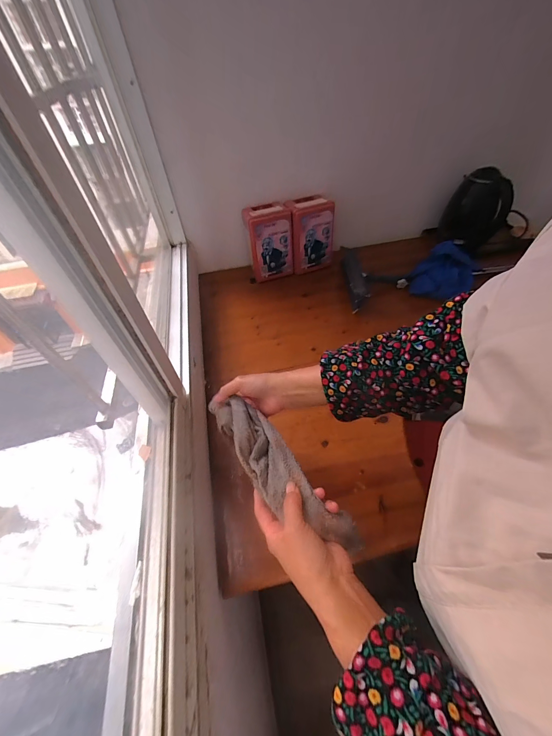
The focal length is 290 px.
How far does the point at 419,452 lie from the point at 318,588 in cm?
72.9

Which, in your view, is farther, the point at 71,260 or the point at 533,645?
the point at 71,260

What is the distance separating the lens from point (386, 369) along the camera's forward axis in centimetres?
36.1

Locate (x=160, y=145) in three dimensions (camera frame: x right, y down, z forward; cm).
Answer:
(-32.0, -61.6, 79.6)

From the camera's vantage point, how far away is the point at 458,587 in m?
0.191

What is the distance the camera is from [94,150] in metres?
0.899

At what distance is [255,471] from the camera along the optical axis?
0.362m

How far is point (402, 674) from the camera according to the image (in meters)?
0.210

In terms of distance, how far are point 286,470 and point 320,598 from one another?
0.130m

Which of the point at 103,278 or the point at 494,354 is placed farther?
the point at 103,278

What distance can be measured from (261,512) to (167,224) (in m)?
0.931

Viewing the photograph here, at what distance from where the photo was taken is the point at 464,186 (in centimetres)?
96.2

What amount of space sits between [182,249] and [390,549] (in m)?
0.992

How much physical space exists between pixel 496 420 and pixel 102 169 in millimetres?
1211

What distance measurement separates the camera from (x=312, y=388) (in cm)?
40.8

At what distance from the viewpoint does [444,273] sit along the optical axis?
2.940ft

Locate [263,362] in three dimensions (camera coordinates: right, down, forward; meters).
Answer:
(-0.035, -0.016, 0.802)

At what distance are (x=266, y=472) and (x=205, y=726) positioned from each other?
0.262 metres

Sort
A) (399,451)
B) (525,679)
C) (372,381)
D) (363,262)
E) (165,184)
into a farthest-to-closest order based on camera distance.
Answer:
(363,262) > (165,184) > (399,451) > (372,381) > (525,679)

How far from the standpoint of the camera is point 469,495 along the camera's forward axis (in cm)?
19.7

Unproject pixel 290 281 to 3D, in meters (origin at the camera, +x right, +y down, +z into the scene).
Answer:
(0.053, -0.306, 1.011)

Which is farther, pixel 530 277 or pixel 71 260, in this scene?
pixel 71 260

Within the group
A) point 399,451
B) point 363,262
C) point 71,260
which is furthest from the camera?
point 363,262
